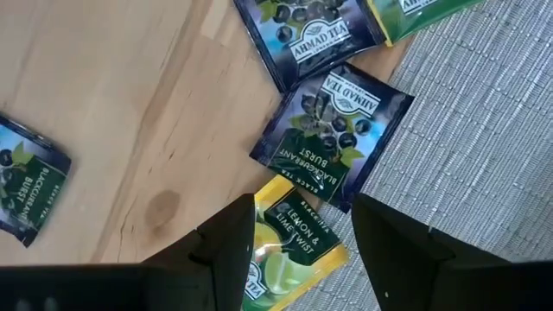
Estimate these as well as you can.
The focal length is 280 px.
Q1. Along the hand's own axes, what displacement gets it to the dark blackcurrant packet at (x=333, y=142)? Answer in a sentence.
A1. It's 0.020 m to the right, 0.006 m up and 0.060 m forward.

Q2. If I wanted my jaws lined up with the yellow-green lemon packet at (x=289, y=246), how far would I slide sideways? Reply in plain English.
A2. Roughly 0.005 m to the left for the yellow-green lemon packet at (x=289, y=246).

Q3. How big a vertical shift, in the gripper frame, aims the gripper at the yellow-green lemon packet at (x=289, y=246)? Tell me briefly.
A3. Approximately 0.056 m down.

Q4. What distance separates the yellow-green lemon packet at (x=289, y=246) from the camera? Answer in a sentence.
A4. The depth is 0.172 m.

